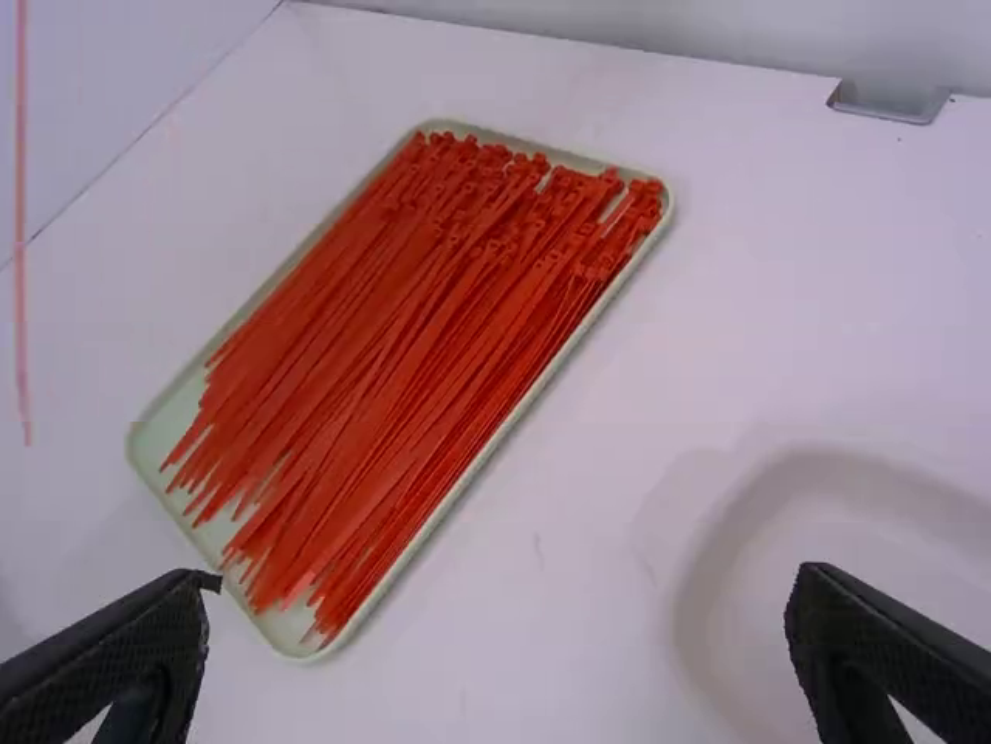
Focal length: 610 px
[request] how far in front of the tool tip is the pale tray at (157, 440), along the approach
I need it in inches.
[reply] 12.4 inches
[request] Do I correct left or right to get aligned with the pale tray at (157, 440)?
[reply] Left
